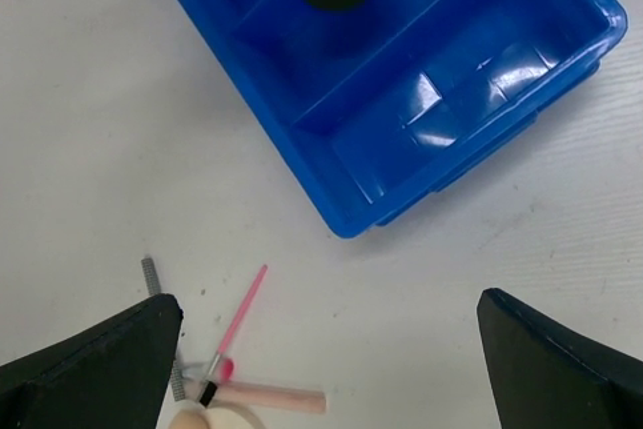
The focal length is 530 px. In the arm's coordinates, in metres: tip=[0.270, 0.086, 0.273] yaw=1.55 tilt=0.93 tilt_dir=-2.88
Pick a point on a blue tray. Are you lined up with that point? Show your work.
Blue tray: pixel (386, 96)
Where the gripper would land if it went straight down: (461, 259)
Error right in the image ~ -0.052 m
Error up in the image ~ 0.120 m
Image right, in the arm's axes = (cos(yaw), sin(yaw)) = (cos(1.55), sin(1.55)) = (0.021, 1.000)
Image up, in the arm's axes = (-sin(yaw), cos(yaw)) = (-1.000, 0.021)
Move = error right * image right + error up * image up = -0.052 * (0.021, 1.000) + 0.120 * (-1.000, 0.021) = (-0.121, -0.049) m
New position = tip + move = (0.270, 0.086) + (-0.121, -0.049) = (0.149, 0.037) m
Length of the move = sqrt((-0.121)**2 + (-0.049)**2) = 0.131 m
Lined up (within 0.02 m)? 0.131 >= 0.02, so no
